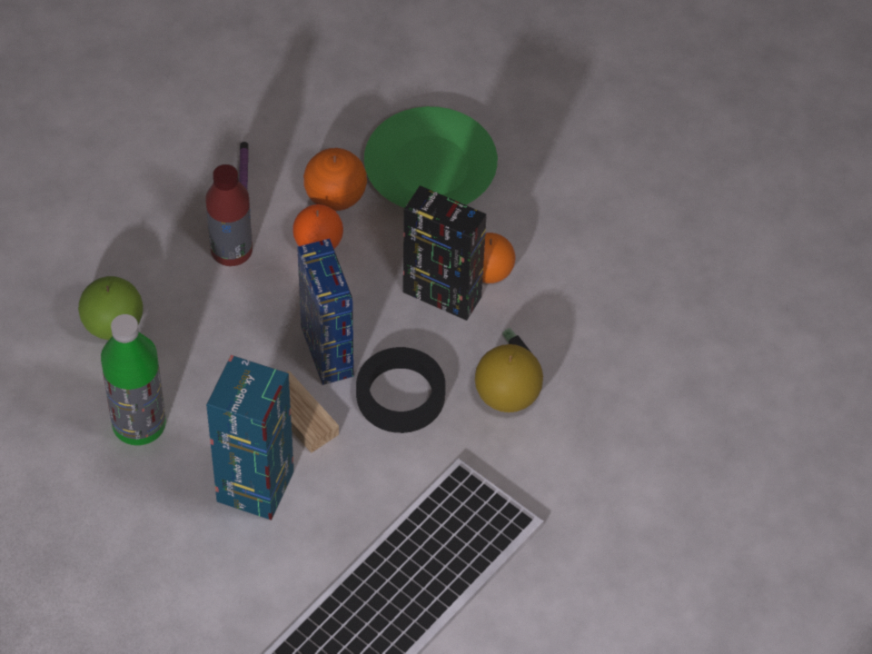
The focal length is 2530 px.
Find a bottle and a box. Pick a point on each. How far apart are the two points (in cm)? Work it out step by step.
Bottle: at (229, 218), depth ≈ 306.0 cm
Box: at (443, 252), depth ≈ 301.2 cm
Gap across the image ≈ 26.2 cm
Depth gap = 306.0 - 301.2 = 4.8 cm
Straight-line distance = sqrt(gap across the image^2 + depth gap^2) = sqrt(26.2^2 + 4.8^2) = 26.6 cm
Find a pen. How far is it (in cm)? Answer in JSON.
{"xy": [243, 163], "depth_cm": 321.8}
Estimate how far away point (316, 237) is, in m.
3.112
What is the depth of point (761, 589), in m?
2.905
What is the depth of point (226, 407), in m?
2.774
